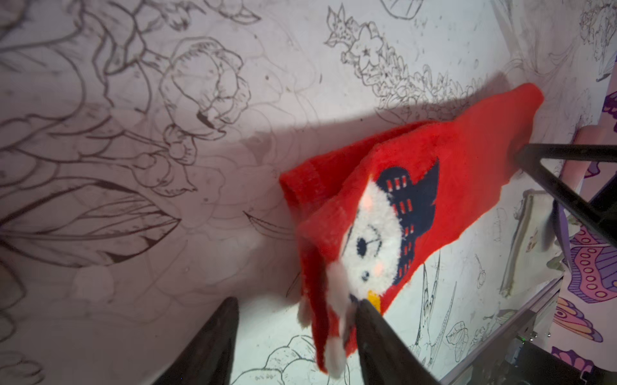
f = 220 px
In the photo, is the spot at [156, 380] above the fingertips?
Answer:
No.
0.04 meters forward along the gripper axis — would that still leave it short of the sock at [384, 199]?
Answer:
No.
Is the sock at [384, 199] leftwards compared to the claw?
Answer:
No.
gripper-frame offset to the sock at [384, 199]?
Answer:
Right 0.038 meters, up 0.041 meters, forward 0.021 meters.
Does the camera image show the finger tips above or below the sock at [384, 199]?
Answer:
Below.
